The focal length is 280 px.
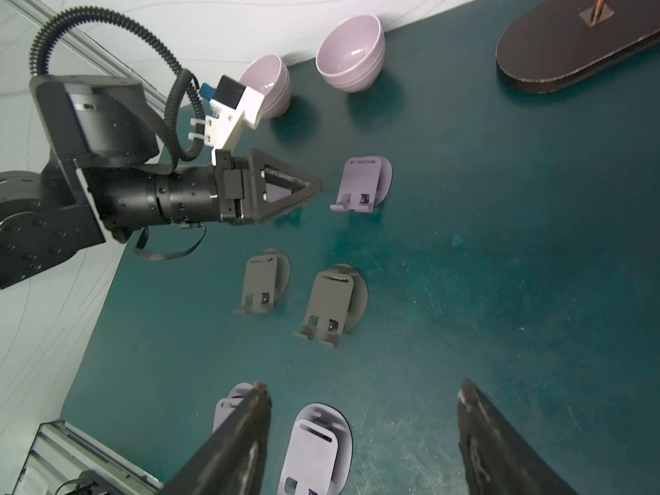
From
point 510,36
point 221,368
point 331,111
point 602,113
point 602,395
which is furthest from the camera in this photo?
point 331,111

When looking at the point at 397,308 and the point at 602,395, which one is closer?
the point at 602,395

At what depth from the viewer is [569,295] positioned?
9.62 inches

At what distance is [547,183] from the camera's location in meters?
0.281

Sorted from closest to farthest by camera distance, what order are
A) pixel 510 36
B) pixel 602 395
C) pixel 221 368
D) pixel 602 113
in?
pixel 602 395, pixel 602 113, pixel 510 36, pixel 221 368

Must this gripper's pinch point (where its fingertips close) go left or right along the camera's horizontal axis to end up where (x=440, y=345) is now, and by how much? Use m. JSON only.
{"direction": "right", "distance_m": 0.106}

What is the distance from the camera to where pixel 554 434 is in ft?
0.735

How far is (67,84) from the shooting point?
223 mm

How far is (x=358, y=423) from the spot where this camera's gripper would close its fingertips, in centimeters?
25.8

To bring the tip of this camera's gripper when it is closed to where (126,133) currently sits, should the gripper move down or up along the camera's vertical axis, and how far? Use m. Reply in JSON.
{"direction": "up", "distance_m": 0.138}

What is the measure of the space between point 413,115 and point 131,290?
0.649 m

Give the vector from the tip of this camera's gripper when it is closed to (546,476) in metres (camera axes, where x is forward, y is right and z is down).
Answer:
(-0.042, 0.028, -0.006)

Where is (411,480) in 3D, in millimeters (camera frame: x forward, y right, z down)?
(271, 82, 213)

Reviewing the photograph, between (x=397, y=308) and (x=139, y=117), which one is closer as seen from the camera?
(x=139, y=117)

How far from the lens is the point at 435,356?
11.47 inches

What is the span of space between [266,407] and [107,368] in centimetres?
66.4

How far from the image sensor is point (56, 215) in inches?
9.67

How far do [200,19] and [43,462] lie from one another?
2.752 ft

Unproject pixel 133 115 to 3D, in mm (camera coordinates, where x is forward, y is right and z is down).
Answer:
(250, -163, -103)

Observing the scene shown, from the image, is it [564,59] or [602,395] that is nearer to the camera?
[602,395]

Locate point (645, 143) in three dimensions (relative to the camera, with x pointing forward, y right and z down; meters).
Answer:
(0.244, 0.318, -0.098)

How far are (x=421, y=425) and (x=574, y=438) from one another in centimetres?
12.9

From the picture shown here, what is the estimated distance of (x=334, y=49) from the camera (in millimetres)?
465

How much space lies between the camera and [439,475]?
0.852ft

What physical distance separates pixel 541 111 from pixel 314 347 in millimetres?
393

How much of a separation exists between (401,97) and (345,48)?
135mm

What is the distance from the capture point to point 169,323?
21.37 inches
